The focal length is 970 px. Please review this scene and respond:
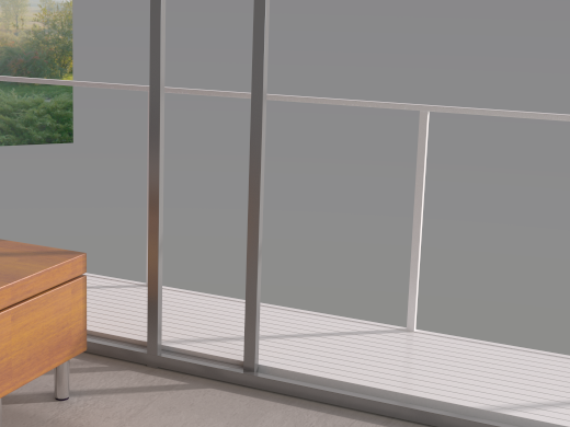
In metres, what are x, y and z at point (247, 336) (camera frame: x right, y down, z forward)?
(-0.15, 0.49, 3.87)

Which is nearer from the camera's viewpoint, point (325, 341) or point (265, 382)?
point (265, 382)

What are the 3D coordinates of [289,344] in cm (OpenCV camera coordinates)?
(2, 55, 416)

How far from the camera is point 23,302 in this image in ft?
10.8

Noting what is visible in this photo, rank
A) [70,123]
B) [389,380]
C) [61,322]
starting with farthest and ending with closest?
[70,123] → [389,380] → [61,322]

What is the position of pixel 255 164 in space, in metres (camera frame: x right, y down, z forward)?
(-0.11, -0.19, 3.71)

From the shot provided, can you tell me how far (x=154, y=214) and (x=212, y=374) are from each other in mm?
689

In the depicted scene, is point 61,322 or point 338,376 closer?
point 61,322

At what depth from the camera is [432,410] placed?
11.9ft

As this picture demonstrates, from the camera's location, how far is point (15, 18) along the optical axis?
23446mm

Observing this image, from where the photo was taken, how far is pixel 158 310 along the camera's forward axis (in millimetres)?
3970

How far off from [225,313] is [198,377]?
601 mm

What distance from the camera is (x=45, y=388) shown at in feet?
12.4

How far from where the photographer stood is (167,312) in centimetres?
449

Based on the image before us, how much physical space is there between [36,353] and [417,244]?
1751 mm

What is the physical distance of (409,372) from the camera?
12.8ft

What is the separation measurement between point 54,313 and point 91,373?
22.0 inches

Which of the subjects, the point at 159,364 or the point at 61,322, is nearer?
the point at 61,322

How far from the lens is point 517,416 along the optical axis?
3.56 m

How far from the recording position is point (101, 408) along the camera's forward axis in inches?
142

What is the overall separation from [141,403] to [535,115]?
1940 millimetres

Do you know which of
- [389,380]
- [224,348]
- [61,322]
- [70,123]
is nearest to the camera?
[61,322]

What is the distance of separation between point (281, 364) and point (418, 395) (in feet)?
1.87
